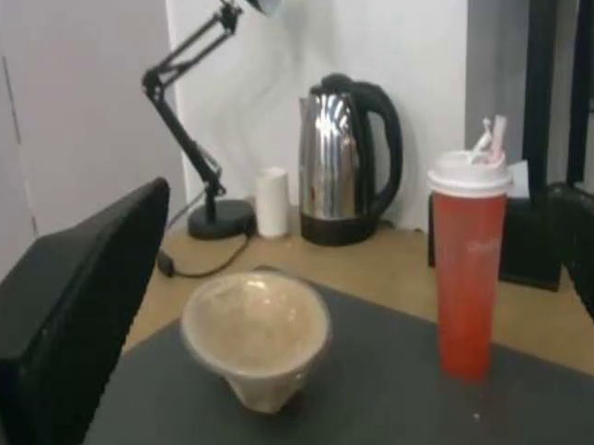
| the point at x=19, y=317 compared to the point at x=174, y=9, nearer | point at x=19, y=317 |
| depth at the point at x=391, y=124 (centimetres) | 80 |
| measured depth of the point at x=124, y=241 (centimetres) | 10 |
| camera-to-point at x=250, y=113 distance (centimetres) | 113 |
